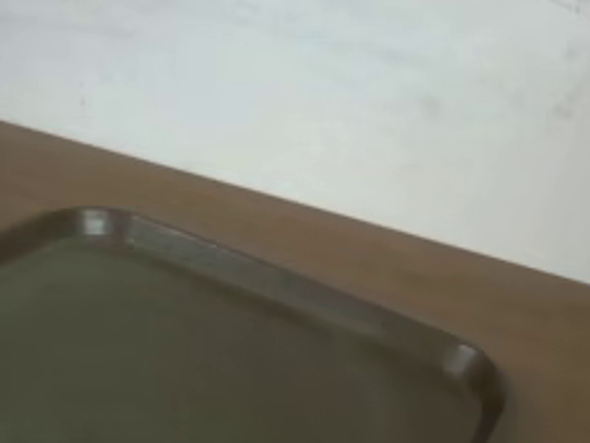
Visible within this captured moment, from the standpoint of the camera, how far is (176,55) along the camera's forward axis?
631 millimetres

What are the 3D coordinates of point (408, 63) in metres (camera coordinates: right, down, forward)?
(0.078, -0.107, 0.585)

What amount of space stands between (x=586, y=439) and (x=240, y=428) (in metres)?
0.181

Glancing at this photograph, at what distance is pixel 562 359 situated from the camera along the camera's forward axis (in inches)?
19.43

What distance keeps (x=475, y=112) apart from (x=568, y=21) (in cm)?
8.1

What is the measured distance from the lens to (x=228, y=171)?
25.62 inches

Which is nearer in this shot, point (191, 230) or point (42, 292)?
point (42, 292)

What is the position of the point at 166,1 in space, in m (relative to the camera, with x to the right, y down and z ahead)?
(-0.093, -0.158, 0.620)

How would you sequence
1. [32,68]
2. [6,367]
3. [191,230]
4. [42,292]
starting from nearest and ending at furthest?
[6,367] < [42,292] < [191,230] < [32,68]

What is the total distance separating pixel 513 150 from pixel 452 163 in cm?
4.3

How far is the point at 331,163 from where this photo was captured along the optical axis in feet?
2.049

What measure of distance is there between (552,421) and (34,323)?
0.276m

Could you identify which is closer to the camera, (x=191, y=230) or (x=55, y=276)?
(x=55, y=276)

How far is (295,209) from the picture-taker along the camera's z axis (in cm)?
62.5

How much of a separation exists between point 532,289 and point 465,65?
0.521ft

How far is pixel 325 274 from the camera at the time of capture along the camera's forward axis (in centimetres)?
54.2

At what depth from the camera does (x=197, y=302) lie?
479 mm

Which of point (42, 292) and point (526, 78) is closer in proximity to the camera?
point (42, 292)

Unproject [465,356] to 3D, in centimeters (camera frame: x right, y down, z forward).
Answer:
(9.4, 7.5, 45.9)

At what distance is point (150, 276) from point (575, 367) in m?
0.258

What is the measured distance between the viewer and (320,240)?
58.5cm

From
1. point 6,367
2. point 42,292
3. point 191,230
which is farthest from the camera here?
point 191,230

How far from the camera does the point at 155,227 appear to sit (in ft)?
1.749
